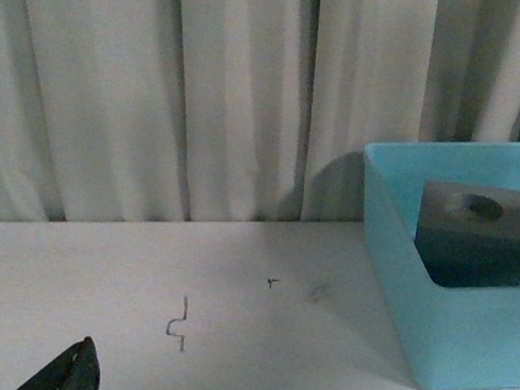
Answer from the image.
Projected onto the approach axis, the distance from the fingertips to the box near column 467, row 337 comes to 0.226 m.
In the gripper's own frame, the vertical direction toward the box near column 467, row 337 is down.
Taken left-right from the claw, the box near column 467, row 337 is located 0.127 m right.
